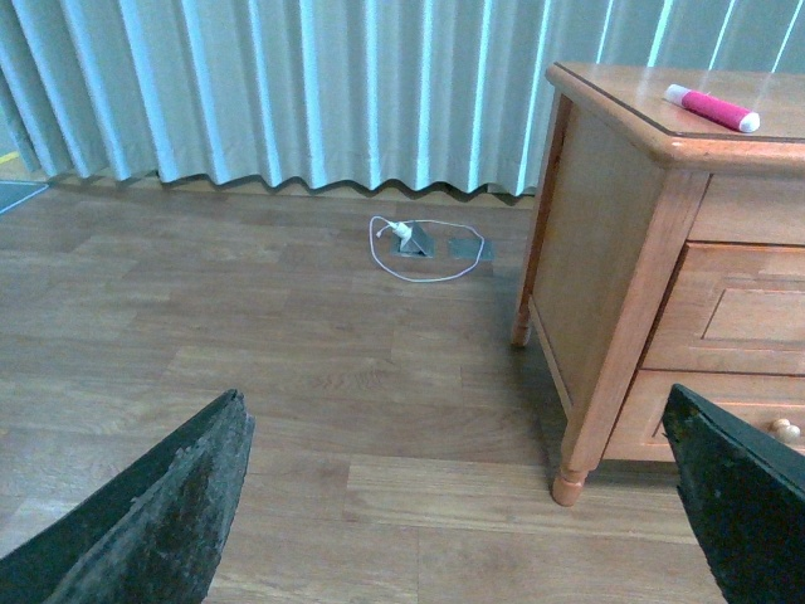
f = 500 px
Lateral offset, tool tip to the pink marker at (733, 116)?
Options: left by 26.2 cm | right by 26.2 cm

right by 26.2 cm

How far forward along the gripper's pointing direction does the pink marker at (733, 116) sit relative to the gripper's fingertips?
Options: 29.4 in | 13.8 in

13.8 in

